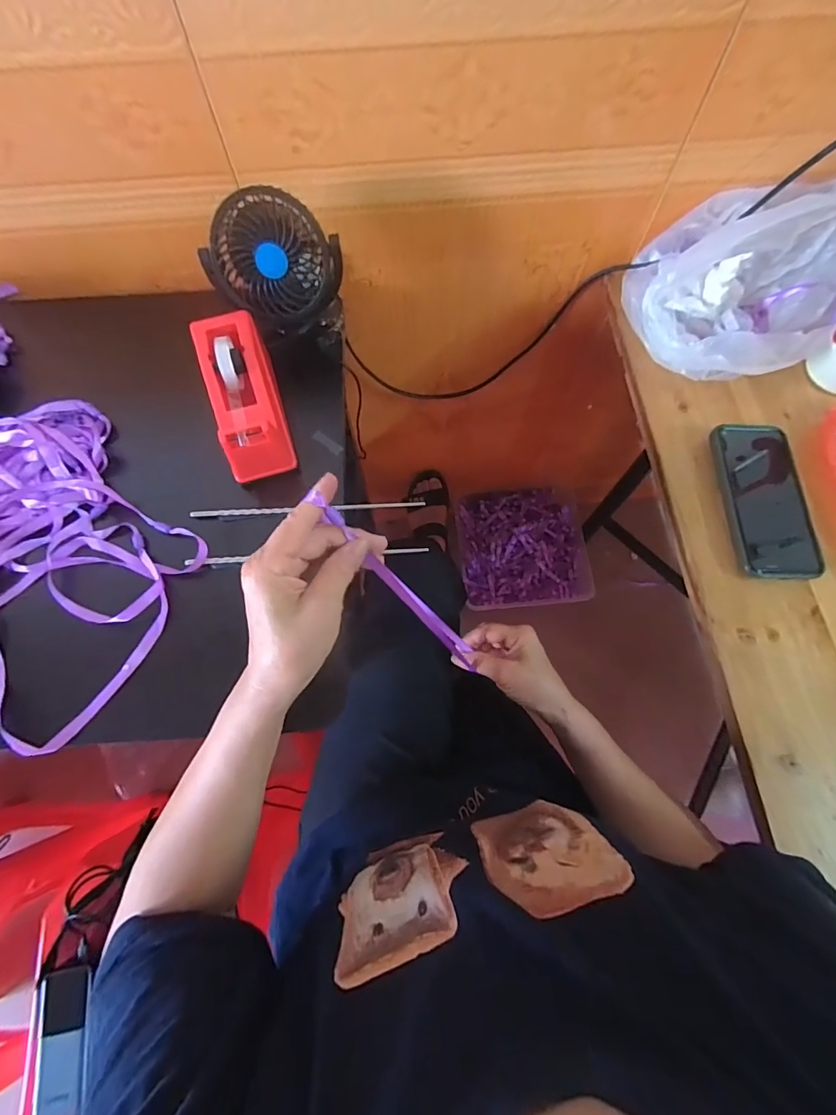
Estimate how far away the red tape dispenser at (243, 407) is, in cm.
43.9
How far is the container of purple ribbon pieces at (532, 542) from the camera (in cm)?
110.1
